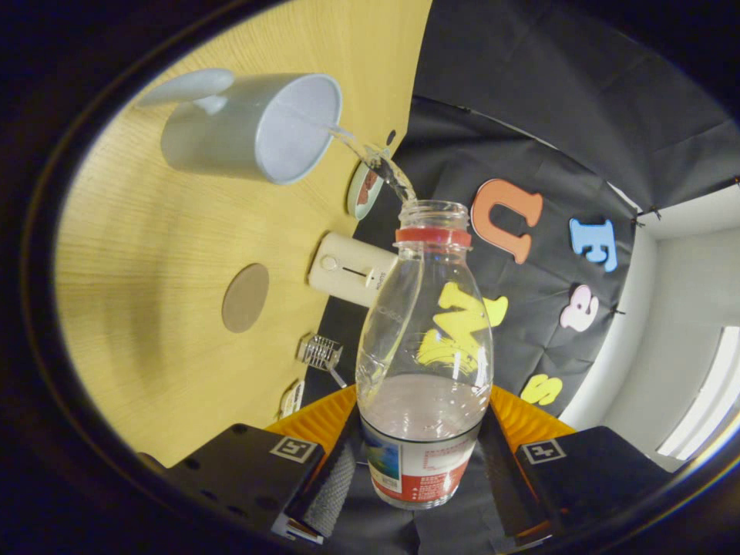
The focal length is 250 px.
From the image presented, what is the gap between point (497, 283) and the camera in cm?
86.8

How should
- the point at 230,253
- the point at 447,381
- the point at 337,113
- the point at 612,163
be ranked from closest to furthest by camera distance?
the point at 447,381
the point at 337,113
the point at 230,253
the point at 612,163

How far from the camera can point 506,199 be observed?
83.3 centimetres

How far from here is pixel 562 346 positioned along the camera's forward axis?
2.974ft

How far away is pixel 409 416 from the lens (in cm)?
8.4

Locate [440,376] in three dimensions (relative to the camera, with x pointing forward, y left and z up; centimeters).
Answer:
(8.5, -2.5, -4.2)

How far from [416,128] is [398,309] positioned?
39.31 inches

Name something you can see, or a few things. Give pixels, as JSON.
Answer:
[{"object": "wooden table", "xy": [153, 253]}, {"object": "thin stream", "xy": [384, 166]}, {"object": "pale grey mug", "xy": [253, 127]}]

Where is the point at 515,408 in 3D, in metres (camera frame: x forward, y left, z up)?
(0.086, -0.063, -0.070)

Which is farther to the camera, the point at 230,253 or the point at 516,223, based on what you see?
the point at 516,223

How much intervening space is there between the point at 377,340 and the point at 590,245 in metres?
1.306

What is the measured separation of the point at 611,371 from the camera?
100.1 centimetres

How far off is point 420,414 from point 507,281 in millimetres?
936

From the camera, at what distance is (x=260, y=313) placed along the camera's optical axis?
0.369m

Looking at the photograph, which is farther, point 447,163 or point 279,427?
point 447,163

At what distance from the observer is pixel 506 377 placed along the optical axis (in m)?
0.909

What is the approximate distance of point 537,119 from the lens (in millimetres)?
629

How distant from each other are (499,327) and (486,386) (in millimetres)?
936
